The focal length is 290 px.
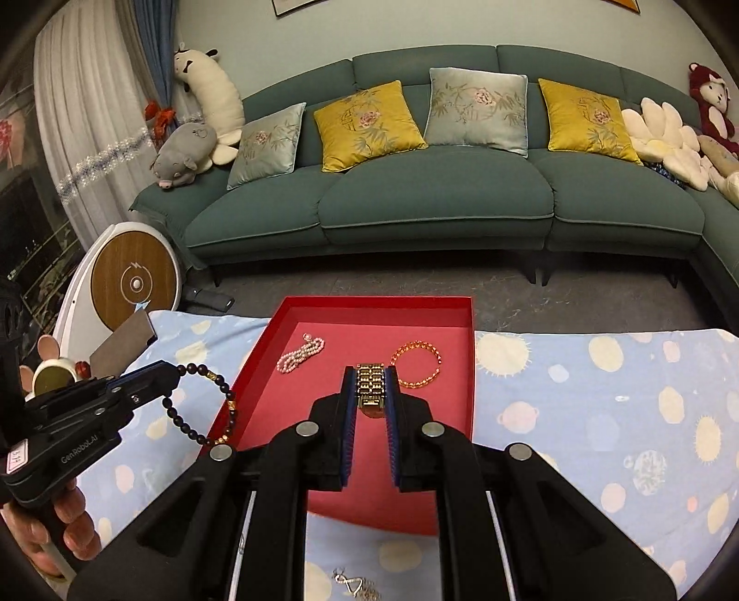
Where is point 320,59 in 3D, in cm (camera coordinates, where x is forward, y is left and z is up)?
(110.2, 26.6, 128.8)

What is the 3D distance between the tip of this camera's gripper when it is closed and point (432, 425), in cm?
5.3

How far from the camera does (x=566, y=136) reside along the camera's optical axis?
74.5cm

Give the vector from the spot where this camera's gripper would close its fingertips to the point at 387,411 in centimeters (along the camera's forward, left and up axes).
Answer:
(-3.1, -0.5, -0.4)

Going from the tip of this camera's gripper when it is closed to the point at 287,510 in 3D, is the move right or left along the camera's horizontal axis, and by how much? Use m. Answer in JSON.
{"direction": "left", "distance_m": 0.019}

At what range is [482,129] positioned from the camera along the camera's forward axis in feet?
2.823

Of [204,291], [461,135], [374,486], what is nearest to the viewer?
[374,486]

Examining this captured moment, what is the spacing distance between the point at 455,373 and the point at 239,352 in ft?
0.974

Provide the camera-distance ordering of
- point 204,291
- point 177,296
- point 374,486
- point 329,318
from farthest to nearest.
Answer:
point 204,291
point 177,296
point 329,318
point 374,486

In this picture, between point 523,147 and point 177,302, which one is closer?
point 523,147

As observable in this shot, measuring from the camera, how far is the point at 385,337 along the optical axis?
1.133 feet

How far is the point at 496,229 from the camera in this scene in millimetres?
713

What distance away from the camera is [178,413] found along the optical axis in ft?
1.002

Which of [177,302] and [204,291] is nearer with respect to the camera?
[177,302]

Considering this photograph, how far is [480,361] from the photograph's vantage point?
0.290 meters

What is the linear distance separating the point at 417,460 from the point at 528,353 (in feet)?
0.873

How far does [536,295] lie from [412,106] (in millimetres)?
915

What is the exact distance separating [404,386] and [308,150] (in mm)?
1223

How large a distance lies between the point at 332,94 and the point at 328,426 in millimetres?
1503

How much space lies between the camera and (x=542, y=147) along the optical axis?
85.7 cm

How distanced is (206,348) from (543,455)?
18.33 inches

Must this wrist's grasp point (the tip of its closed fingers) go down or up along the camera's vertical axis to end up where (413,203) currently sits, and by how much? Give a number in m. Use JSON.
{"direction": "up", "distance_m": 0.302}

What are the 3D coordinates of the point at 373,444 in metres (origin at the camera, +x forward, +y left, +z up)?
(0.247, -0.004, -0.138)

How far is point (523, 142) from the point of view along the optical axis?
0.835m

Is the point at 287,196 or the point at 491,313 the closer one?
the point at 491,313

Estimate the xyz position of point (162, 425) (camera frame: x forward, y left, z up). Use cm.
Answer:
(28.1, 27.9, -16.9)

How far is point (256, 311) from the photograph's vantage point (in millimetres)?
1097
